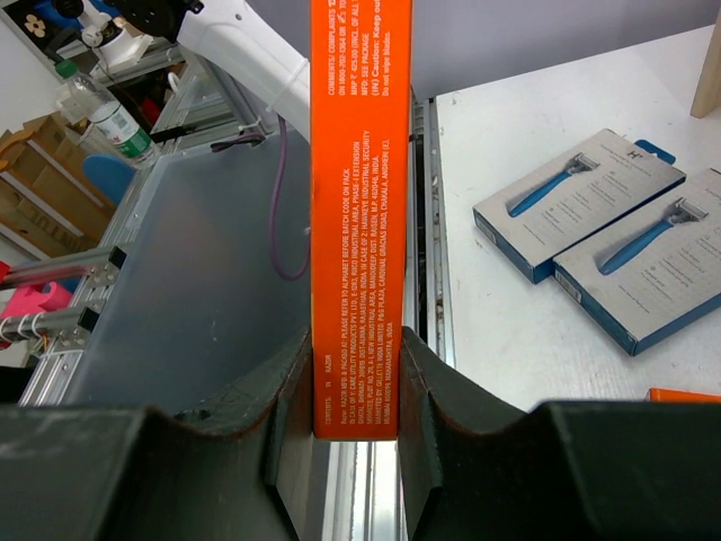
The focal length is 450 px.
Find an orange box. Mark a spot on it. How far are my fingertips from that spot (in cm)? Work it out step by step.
Where the fingertips would meet: pixel (349, 325), depth: about 14.9 cm
Orange box: pixel (358, 36), depth: about 10.3 cm
Forward = object depth - fingertip depth = 10.3 - 14.9 = -4.6 cm
Right of the fingertips: about 0.3 cm
Down from the fingertips: about -7.3 cm
Distance = sqrt(forward^2 + right^2 + down^2) = sqrt((-4.6)^2 + 0.3^2 + (-7.3)^2) = 8.6 cm
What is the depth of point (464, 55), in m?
0.715
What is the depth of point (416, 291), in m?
0.519
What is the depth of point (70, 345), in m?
0.673
